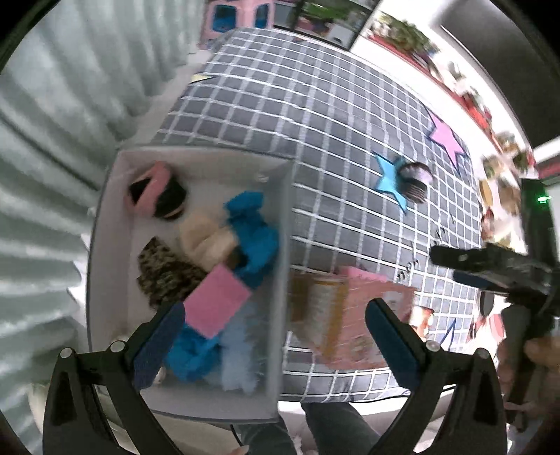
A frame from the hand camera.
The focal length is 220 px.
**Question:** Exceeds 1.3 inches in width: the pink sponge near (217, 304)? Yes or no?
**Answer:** Yes.

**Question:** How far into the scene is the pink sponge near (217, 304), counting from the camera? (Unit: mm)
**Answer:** Approximately 200 millimeters.

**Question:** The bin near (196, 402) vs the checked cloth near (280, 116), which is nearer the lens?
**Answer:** The bin.

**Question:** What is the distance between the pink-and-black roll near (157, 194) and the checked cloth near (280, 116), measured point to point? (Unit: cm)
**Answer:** Approximately 23.8 centimeters.

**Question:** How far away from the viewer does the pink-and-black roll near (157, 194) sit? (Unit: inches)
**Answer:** Approximately 8.7 inches.

